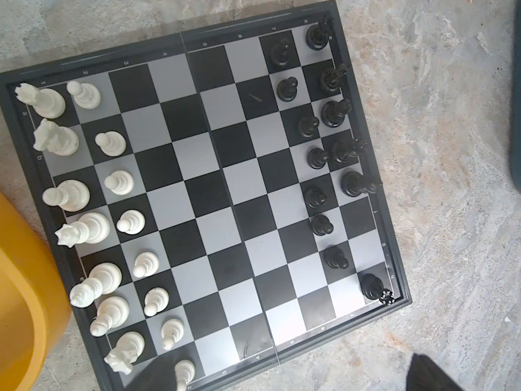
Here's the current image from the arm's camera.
**Question:** If the gripper moved a little to the right in this view, would it get closer to the pawn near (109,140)?
**Answer:** no

**Question:** Is the pawn farther from the left or right edge of the photo?
**Answer:** right

